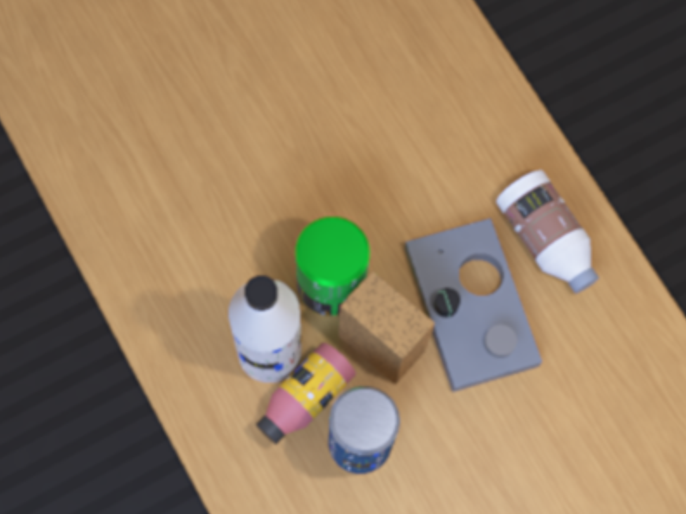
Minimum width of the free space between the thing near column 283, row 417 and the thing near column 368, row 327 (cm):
2.2 centimetres
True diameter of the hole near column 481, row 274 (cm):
4.8 centimetres
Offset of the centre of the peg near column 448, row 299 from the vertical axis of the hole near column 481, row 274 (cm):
5.2 centimetres
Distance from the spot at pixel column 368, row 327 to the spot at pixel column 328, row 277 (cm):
6.4 centimetres
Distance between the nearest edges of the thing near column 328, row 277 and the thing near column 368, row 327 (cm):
0.7 centimetres
